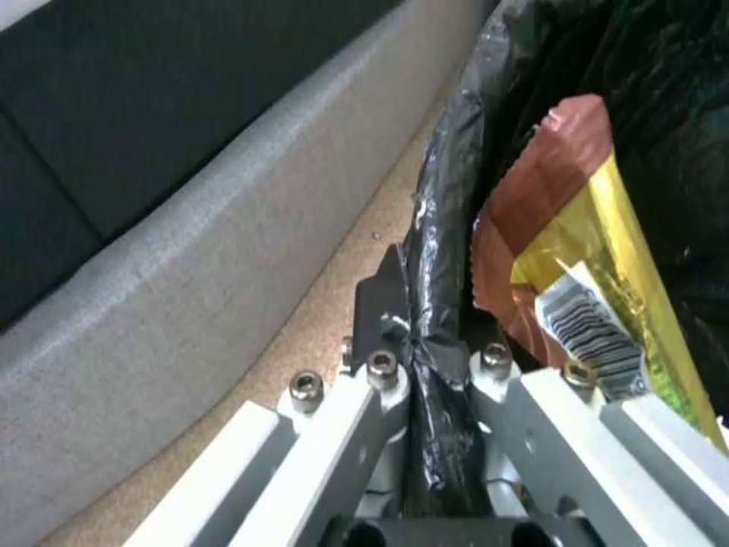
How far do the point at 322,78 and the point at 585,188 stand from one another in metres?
0.321

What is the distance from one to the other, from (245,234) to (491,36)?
0.283 meters

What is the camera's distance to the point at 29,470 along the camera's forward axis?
1.008 feet

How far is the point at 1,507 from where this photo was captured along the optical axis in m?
0.311

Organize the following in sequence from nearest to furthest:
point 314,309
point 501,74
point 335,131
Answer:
point 501,74 < point 335,131 < point 314,309

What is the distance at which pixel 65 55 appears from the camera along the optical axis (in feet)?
0.739

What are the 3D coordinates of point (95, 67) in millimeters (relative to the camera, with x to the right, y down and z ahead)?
(-178, -105, 239)

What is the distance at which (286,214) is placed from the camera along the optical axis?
389 millimetres

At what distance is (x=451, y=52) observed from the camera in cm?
61.8

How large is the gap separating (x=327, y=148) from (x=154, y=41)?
0.603 ft

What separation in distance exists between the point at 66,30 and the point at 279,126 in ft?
0.546

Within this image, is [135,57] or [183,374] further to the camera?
[183,374]

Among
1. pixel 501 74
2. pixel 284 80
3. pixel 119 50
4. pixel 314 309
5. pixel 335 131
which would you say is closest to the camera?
pixel 501 74

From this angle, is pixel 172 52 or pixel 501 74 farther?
pixel 172 52

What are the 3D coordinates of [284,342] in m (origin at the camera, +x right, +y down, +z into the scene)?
(-0.099, 0.058, 0.454)

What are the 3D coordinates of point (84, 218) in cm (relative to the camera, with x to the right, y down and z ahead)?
(-21.0, -3.4, 27.2)

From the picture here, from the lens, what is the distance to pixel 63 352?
0.898 feet

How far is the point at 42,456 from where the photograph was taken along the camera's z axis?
1.010 ft

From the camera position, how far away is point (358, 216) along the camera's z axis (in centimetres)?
52.4

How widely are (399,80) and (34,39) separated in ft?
1.239

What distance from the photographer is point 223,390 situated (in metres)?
0.422

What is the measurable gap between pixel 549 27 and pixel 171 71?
265mm

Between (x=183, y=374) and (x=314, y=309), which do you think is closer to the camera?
(x=183, y=374)
